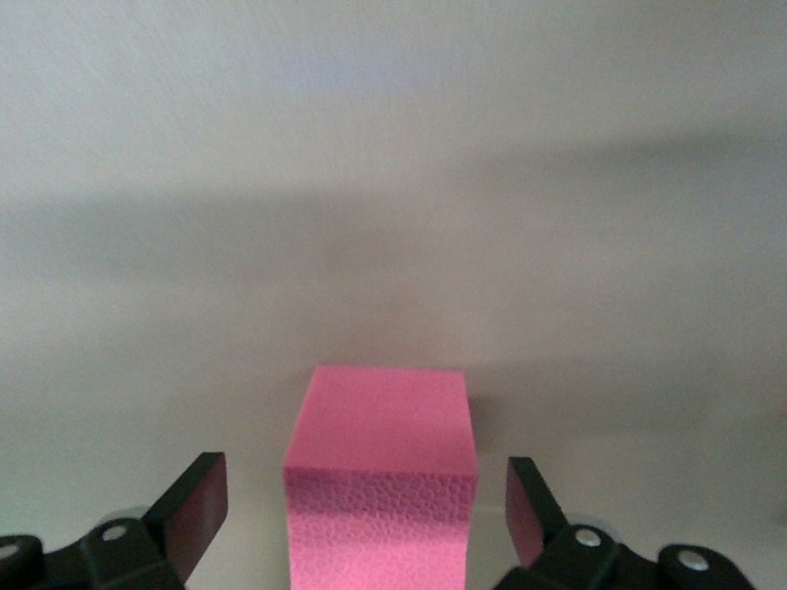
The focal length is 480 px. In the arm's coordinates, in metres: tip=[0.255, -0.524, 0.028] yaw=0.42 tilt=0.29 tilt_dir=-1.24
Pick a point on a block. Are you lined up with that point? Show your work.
Block: pixel (381, 470)
Where the gripper would land: (367, 480)
Offset right in the picture ~ 0.007 m
Offset up in the picture ~ 0.026 m
Picture right, in the arm's axes = (cos(yaw), sin(yaw)) = (cos(0.42), sin(0.42)) = (0.913, 0.408)
Picture up, in the arm's axes = (-sin(yaw), cos(yaw)) = (-0.408, 0.913)
Move = offset right * picture right + offset up * picture up = 0.007 * (0.913, 0.408) + 0.026 * (-0.408, 0.913) = (-0.004, 0.027) m
New position = tip + move = (0.255, -0.524) + (-0.004, 0.027) = (0.251, -0.497) m
Length of the move = sqrt((-0.004)**2 + 0.027**2) = 0.027 m
Lined up (within 0.02 m)? 0.027 >= 0.02, so no
